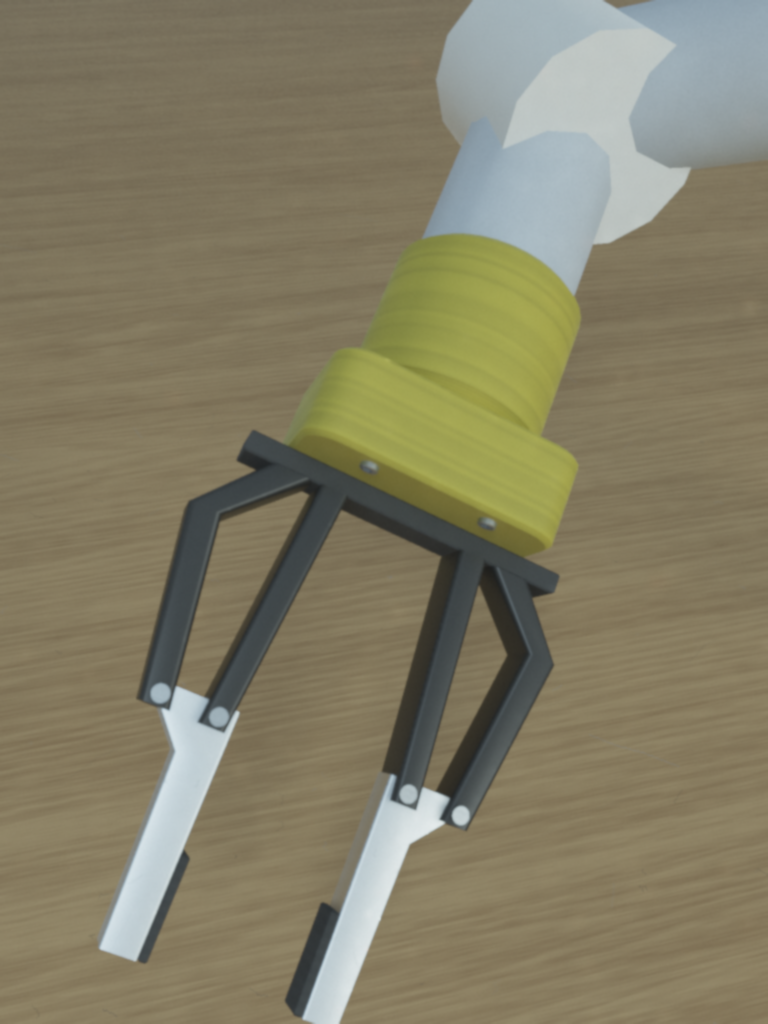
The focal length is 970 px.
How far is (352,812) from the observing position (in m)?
0.370

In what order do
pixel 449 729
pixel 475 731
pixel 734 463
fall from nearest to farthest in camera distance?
pixel 475 731 → pixel 449 729 → pixel 734 463

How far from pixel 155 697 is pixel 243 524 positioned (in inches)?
10.75

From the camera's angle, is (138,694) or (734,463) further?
(734,463)

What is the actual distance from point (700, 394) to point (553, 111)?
1.172 feet

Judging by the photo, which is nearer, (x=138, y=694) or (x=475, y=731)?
(x=138, y=694)

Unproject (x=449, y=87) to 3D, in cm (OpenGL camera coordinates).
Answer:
(2.1, 13.8, -31.4)

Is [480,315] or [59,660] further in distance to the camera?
[59,660]

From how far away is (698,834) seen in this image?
36.5cm

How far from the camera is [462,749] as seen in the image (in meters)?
0.260

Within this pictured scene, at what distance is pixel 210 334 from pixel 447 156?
0.370 metres

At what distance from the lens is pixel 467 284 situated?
0.835ft

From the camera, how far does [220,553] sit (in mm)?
481

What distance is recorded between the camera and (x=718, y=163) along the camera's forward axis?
28.8 cm

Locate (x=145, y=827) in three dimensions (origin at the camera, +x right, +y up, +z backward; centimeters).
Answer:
(-5.6, -7.4, -22.5)

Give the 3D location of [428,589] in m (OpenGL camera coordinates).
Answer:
(0.021, -0.037, -0.463)

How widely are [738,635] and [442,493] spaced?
25.6cm

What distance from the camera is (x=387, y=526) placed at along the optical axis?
0.265 metres

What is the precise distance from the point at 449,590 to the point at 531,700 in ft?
0.120

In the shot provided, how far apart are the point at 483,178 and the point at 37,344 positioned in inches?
17.34

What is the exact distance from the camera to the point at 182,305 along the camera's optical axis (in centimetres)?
67.3

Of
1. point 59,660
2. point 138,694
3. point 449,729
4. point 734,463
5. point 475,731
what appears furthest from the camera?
point 734,463

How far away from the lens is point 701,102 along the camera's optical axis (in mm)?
268
